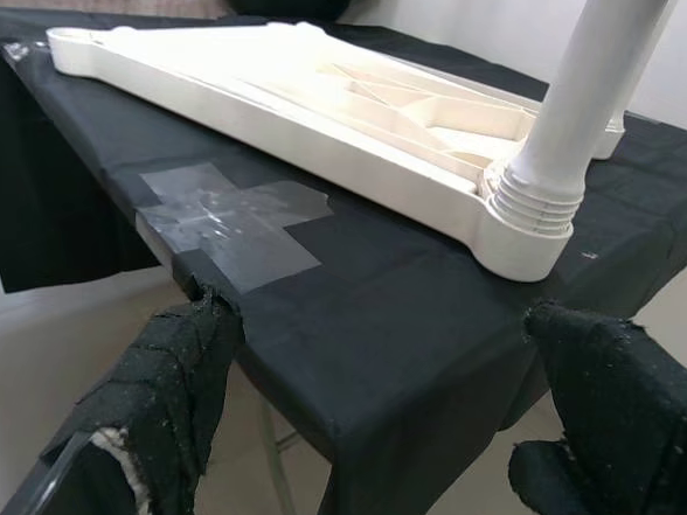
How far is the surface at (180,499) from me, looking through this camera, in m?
0.075 m
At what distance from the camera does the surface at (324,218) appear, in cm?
31.2 cm
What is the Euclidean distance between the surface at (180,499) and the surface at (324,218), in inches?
9.7 in
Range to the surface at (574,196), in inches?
10.1 in
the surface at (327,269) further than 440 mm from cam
no
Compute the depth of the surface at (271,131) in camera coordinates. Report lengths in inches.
14.6 in
